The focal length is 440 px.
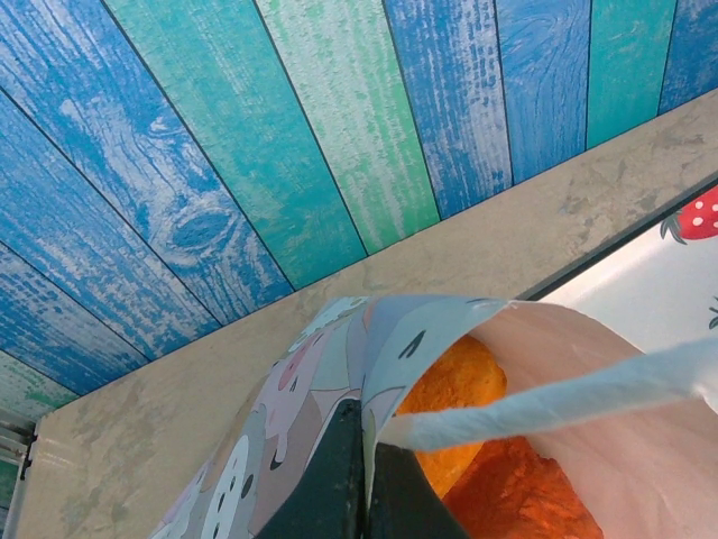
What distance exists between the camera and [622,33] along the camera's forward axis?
1.410ft

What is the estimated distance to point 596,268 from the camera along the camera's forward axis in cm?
37.9

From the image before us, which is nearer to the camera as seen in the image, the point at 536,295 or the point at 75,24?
the point at 75,24

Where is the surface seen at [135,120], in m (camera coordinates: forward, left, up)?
(0.350, 0.182, 0.120)

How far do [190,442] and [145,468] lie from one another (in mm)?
48

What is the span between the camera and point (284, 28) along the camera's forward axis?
0.341 m

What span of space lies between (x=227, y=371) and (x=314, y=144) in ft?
0.801

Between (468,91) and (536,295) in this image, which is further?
(468,91)

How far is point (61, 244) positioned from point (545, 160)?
0.508m

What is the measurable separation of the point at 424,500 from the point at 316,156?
1.281ft

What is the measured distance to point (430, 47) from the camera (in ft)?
1.260

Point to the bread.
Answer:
(466, 393)

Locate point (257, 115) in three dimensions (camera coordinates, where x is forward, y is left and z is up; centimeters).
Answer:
(37.7, 8.9, 13.3)

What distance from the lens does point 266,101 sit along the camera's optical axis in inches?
14.65

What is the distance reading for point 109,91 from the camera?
0.331 meters

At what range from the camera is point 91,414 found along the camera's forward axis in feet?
1.539

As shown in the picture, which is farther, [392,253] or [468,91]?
[392,253]

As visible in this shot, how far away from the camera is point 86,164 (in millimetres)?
359
